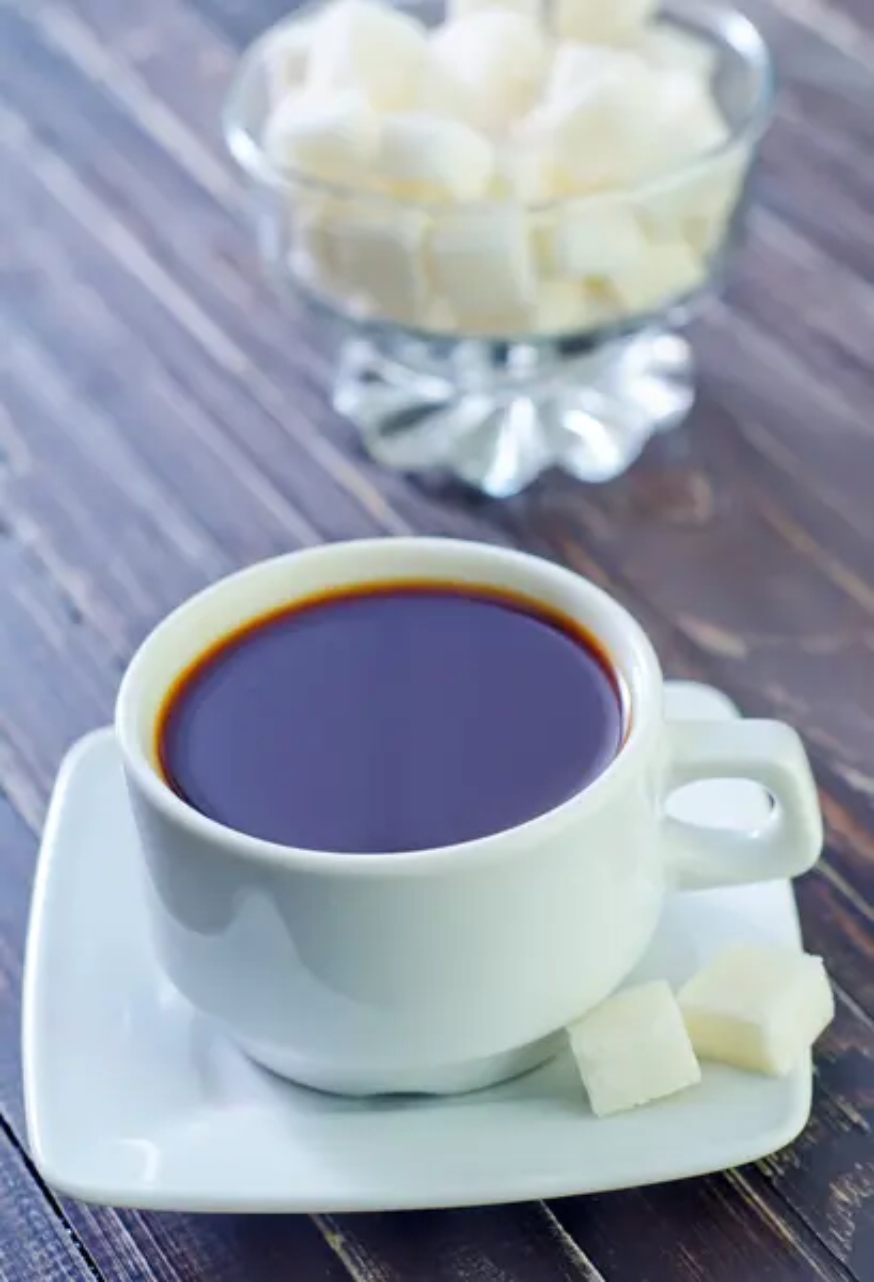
<question>Next: overall length of the white ceramic cup rim located at 454,565. Answer in cm. A rough figure will do.</question>
<answer>8cm.</answer>
<question>Could you tell me how long the black coffee located at 389,721 is in the real world? Answer in cm. A rough figure will do.</question>
<answer>I'd put the black coffee located at 389,721 at 7cm.</answer>
<question>Before the grasp: does the white sugar cube on saucer located at 757,1007 fit within a 3cm grip aperture?</question>
<answer>Yes</answer>
<question>how far apart the black coffee located at 389,721 and the white coffee cup located at 443,911
Answer in cm. A rough figure will do.</question>
<answer>Looks like 4cm.</answer>
<question>Tell me how wide the white square saucer located at 300,1139 is. Answer in cm. A rough figure will do.</question>
<answer>Best guess: 12cm.</answer>
